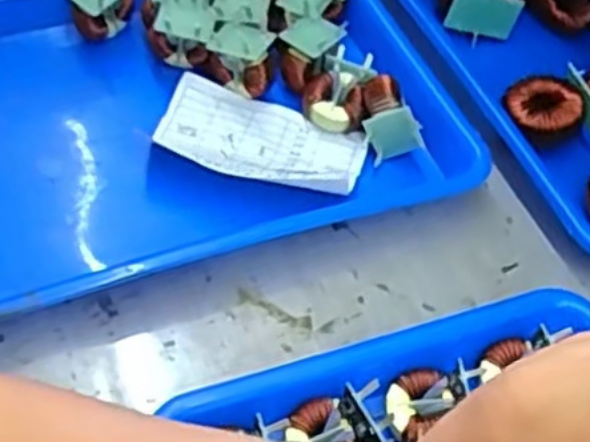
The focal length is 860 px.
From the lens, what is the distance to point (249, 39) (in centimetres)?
53.9

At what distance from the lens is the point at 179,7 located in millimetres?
554

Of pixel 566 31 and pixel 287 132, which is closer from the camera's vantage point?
pixel 287 132

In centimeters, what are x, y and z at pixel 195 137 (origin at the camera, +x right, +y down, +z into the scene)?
(-6.3, -5.2, 54.3)

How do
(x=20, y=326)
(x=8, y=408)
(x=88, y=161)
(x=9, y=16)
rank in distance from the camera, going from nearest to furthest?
(x=8, y=408), (x=20, y=326), (x=88, y=161), (x=9, y=16)

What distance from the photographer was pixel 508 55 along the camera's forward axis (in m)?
0.633

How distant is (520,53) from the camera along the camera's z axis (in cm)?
63.5

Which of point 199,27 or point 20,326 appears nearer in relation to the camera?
point 20,326

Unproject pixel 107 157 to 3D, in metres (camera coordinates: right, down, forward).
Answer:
(-0.114, -0.038, 0.526)

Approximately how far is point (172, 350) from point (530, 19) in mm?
369

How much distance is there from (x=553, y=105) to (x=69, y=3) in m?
0.321

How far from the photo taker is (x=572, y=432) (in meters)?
0.127

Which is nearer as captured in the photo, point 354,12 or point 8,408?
point 8,408

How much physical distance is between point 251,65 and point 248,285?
14.6cm

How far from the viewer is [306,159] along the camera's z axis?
1.778 ft

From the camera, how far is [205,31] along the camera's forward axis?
545 millimetres

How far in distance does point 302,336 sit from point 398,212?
0.098m

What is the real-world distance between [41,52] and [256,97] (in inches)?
6.12

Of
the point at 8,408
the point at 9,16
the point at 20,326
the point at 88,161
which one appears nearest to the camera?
the point at 8,408

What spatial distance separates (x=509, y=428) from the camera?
0.445 ft

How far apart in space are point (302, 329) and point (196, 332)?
2.26 inches

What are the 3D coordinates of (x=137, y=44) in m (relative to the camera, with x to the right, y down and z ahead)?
(-0.109, -0.122, 0.599)

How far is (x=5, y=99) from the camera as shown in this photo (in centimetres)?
56.0
